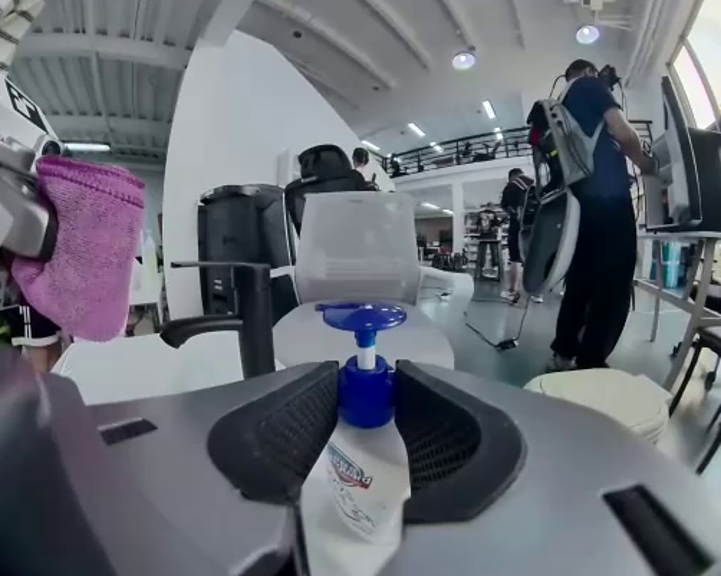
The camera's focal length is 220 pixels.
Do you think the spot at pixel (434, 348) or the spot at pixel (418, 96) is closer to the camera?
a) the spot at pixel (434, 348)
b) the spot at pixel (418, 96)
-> a
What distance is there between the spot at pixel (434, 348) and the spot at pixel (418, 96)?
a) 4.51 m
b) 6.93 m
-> b
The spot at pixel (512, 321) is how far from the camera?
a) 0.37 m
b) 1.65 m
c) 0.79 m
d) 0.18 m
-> b
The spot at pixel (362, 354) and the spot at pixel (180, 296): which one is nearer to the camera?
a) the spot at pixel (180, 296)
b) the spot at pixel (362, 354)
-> b
